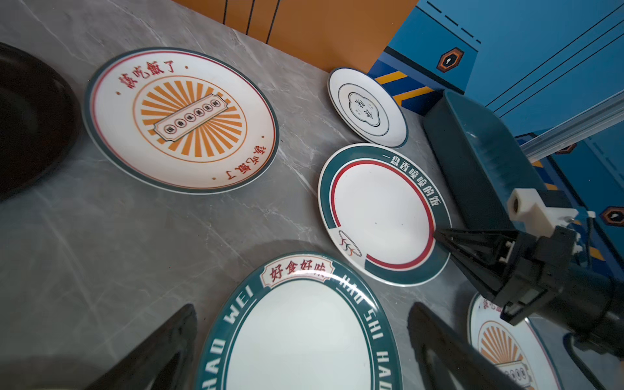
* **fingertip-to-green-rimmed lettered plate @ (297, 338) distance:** 12 centimeters
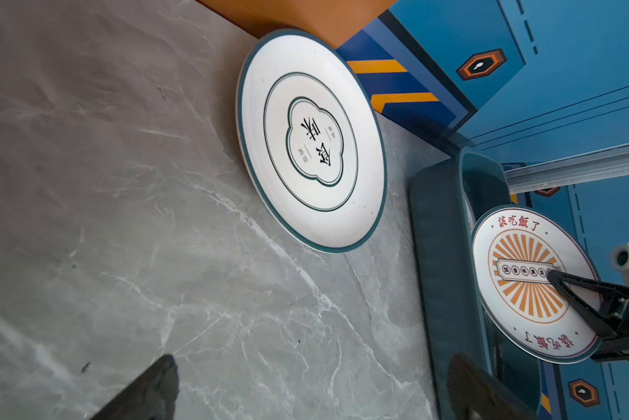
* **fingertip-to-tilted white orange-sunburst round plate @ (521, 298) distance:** 36 centimeters
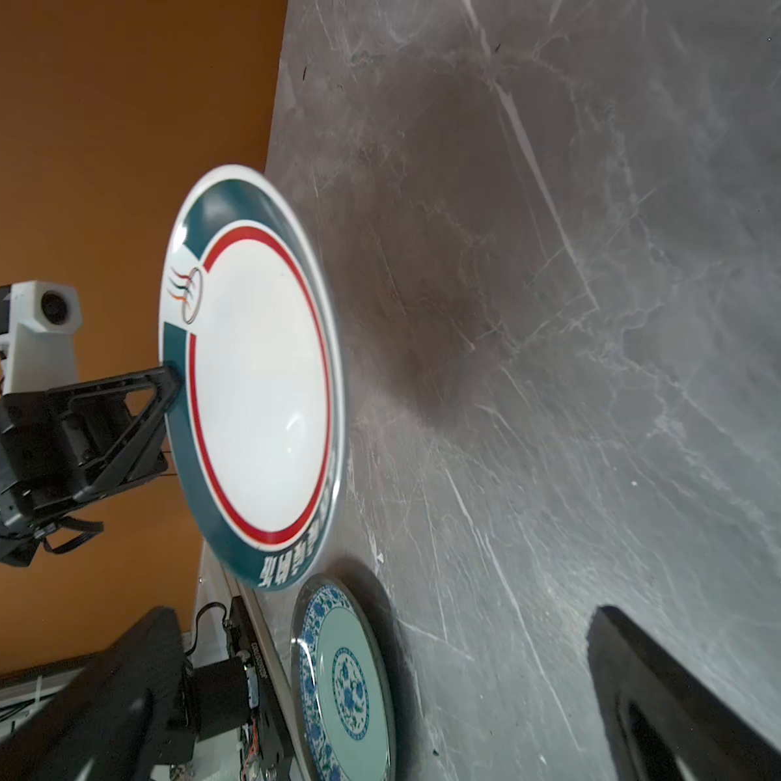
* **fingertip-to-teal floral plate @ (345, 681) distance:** 28 centimeters
